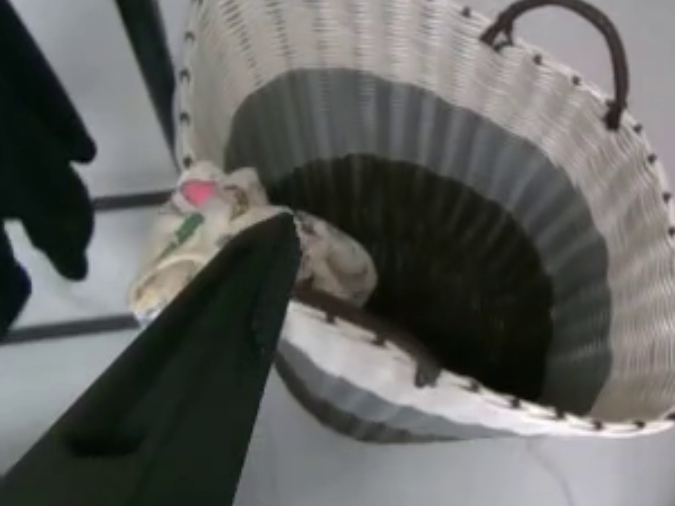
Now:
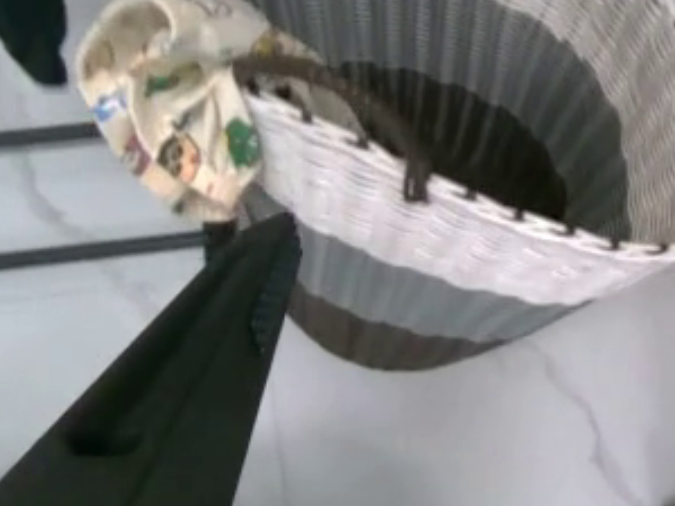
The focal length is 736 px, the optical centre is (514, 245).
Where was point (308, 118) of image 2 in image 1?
[329, 319]
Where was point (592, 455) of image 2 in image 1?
out of view
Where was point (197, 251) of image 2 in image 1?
hidden
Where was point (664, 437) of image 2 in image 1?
[631, 504]
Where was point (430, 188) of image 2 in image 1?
[436, 381]
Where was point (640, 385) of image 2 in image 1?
[611, 455]
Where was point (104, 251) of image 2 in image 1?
[114, 324]
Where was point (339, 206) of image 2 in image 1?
[351, 367]
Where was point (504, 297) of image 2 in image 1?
[494, 428]
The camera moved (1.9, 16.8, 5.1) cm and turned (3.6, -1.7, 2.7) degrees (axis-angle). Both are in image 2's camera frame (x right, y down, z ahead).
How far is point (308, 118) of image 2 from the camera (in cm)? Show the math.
In image 1: (329, 319)
Lens distortion: small
With the camera's turn undone = (329, 319) rotated by (-3.6, 1.7, -2.7) degrees = (355, 374)
Parallax in y = 374 - 118 = 256 px
Pixels from centre = 374 - 245 = 129 px
Depth = (focal length · move down - pixels from centre · move ahead) / parallax = (736 · 16.8 - 129 · 5.1) / 256 = (12364.8 - 657.9) / 256 = 11706.9 / 256 = 45.7 cm
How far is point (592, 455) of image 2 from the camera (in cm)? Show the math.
In image 1: out of view, so can't triangulate
Estimated depth ≈ 89.3 cm
